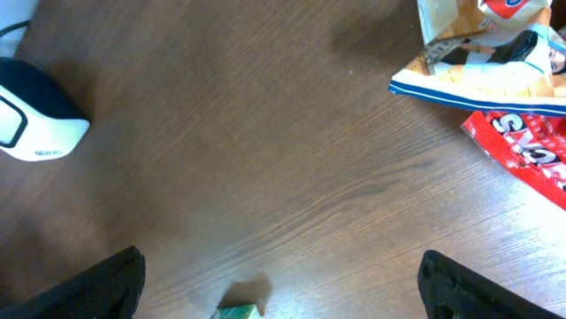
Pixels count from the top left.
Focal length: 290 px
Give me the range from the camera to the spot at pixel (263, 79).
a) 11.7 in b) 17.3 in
a
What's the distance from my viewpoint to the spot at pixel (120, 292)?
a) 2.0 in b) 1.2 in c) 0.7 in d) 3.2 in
d
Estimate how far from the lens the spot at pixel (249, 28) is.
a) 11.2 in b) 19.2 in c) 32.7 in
a
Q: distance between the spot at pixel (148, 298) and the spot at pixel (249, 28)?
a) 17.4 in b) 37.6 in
a
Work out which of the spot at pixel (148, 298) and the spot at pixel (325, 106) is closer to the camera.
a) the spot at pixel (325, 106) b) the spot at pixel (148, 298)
a
